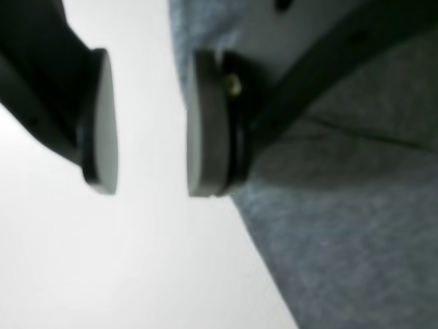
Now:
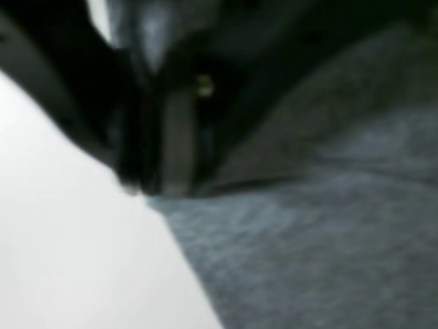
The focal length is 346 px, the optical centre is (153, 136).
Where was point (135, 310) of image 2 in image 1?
[193, 203]
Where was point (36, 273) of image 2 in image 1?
[130, 181]
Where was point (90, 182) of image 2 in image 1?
[163, 124]
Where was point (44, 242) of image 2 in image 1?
[134, 163]
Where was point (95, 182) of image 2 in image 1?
[167, 124]
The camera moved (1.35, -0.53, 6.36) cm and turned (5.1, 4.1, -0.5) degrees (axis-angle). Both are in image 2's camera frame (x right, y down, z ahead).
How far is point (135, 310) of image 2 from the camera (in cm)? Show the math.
In image 1: (193, 203)
Lens distortion: small
With the camera's turn undone = (193, 203) rotated by (-5.1, -4.1, 0.5) degrees = (168, 235)
Parallax in y = 235 - 310 = -75 px
Pixels from centre = 235 - 136 = 99 px
Depth = (focal length * move down - pixels from centre * move ahead) / parallax = (346 * (-0.53) - 99 * 6.36) / (-75) = (-183.38 - 629.64) / (-75) = -813.02 / (-75) = 10.8 cm
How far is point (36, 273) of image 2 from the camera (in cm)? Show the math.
In image 1: (130, 181)
Lens distortion: small
With the camera's turn undone = (130, 181) rotated by (-5.1, -4.1, 0.5) degrees = (104, 213)
Parallax in x = 104 - 36 = 68 px
Pixels from centre = 104 - 153 = -49 px
Depth = (focal length * move right - pixels from centre * move ahead) / parallax = (346 * 1.35 - (-49) * 6.36) / 68 = (467.1 - (-311.64)) / 68 = 778.74 / 68 = 11.5 cm
